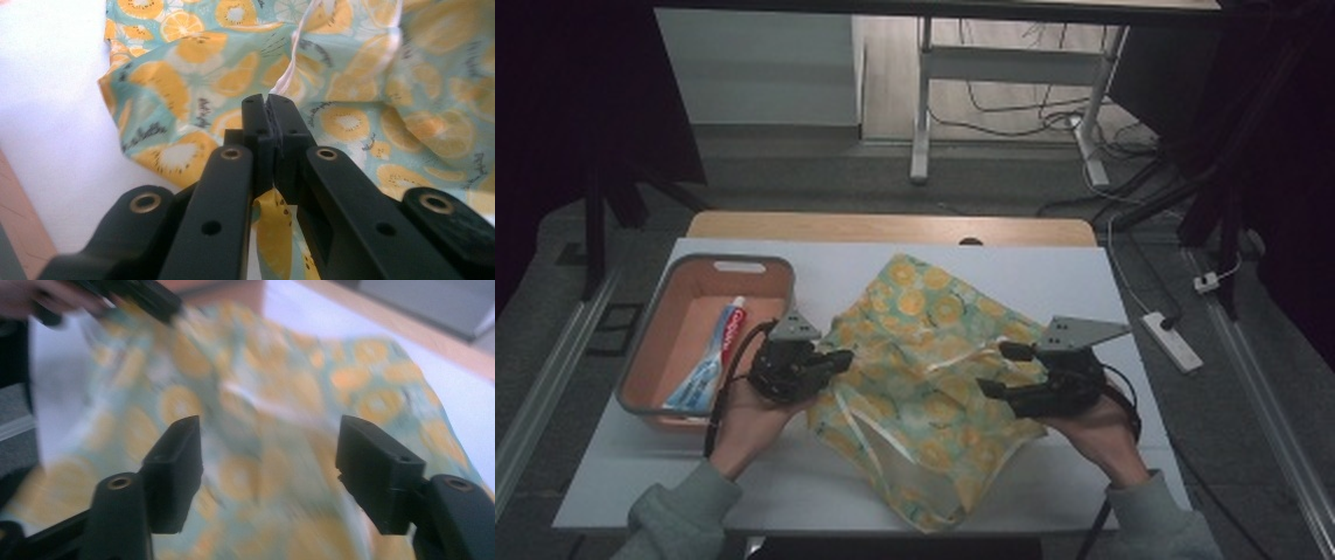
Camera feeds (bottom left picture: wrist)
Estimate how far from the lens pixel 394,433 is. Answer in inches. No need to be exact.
10 inches
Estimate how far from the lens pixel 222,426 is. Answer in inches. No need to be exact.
10 inches
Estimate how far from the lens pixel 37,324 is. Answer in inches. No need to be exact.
17 inches
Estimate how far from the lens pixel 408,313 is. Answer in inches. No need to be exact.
62 inches
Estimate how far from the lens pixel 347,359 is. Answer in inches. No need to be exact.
14 inches
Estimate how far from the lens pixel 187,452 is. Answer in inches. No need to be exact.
3 inches
